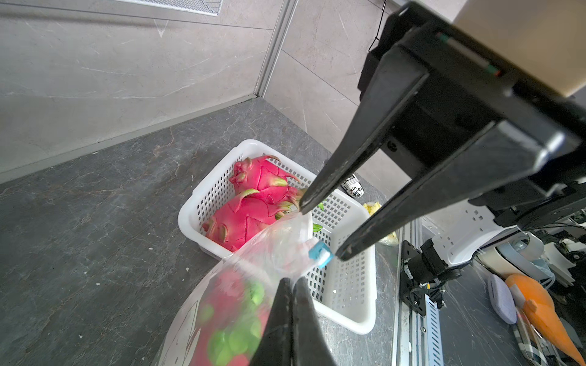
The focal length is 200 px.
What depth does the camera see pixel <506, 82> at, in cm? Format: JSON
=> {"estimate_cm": 7.8}
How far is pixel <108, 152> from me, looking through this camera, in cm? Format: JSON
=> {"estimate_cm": 42.4}
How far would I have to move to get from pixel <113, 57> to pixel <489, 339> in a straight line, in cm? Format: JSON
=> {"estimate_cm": 108.7}
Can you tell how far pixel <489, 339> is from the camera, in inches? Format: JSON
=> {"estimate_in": 22.0}
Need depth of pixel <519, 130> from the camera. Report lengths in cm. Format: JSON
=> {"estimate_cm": 7.2}
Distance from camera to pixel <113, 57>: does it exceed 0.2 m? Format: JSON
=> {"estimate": true}
